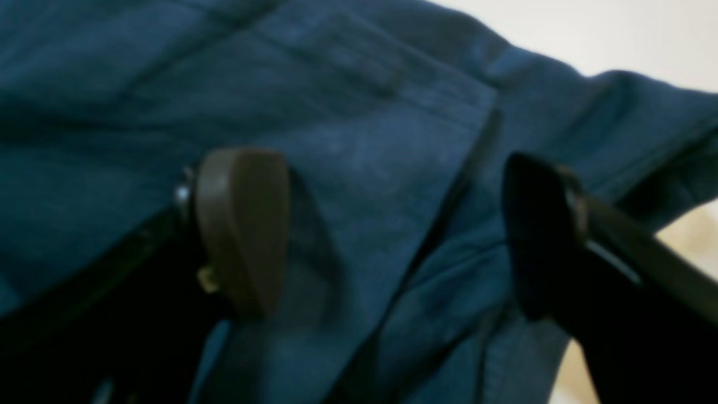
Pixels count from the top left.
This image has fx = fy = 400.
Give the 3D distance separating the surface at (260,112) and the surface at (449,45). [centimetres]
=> 5.6 centimetres.
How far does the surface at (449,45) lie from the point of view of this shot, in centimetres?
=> 11.2 centimetres.
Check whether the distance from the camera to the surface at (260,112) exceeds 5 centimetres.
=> Yes.
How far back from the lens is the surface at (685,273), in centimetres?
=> 5.6 centimetres.
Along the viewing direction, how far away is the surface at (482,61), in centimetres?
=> 11.1 centimetres.
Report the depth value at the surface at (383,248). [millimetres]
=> 106 millimetres.
